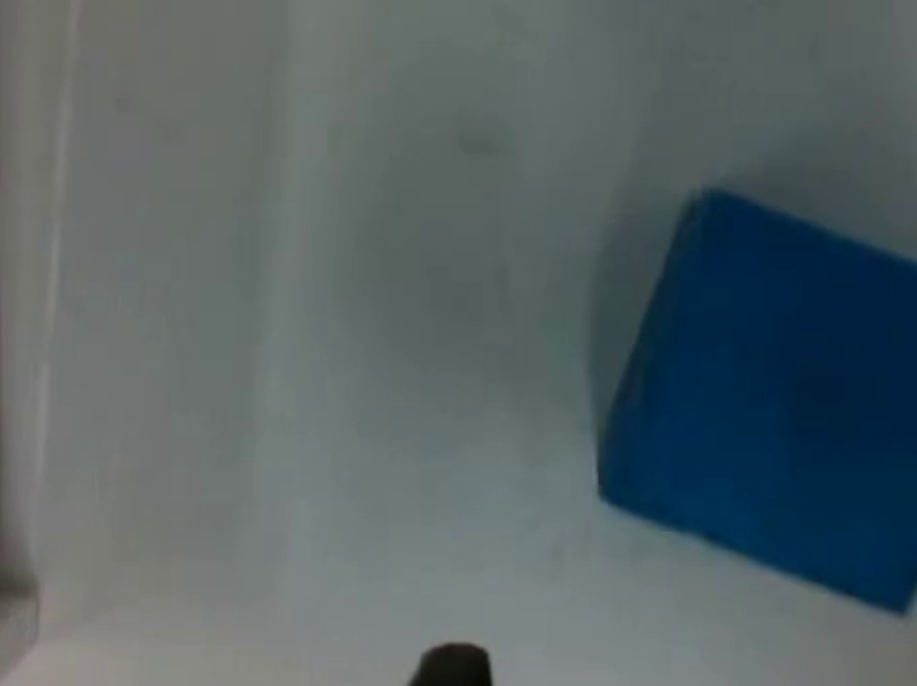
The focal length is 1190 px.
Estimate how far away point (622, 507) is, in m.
0.183
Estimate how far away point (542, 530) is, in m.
0.233
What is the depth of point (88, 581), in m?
0.237
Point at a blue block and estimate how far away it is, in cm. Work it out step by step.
Location: (808, 389)
Opposite edges: (746, 554), (862, 245)
Apparent size = sqrt((862 - 746)**2 + (554 - 245)**2) = 330 px
Real size ~ 4.9 cm
Distance = focal length * real size / apparent size = 1190 * 4.9 / 330 = 17.7 cm
